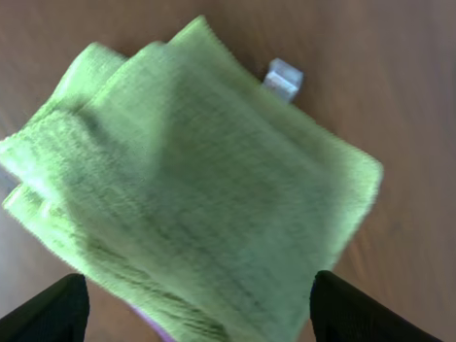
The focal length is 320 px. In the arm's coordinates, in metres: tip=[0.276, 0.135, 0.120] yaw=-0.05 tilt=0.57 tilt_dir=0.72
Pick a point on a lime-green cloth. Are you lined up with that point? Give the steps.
Lime-green cloth: pixel (192, 193)
Spot straight below the gripper: (135, 235)
Error right in the picture ~ 0.030 m
Error up in the picture ~ 0.020 m
Picture right, in the arm's axes = (cos(yaw), sin(yaw)) = (cos(-0.05), sin(-0.05)) = (0.999, -0.050)
Picture up, in the arm's axes = (-sin(yaw), cos(yaw)) = (0.050, 0.999)
Move = error right * picture right + error up * picture up = 0.030 * (0.999, -0.050) + 0.020 * (0.050, 0.999) = (0.031, 0.018) m
Goal = tip + move = (0.276, 0.135) + (0.031, 0.018) = (0.307, 0.153) m
Distance to move = sqrt(0.031**2 + 0.018**2) = 0.036 m
Lined up (within 0.02 m)? 0.036 >= 0.02, so no
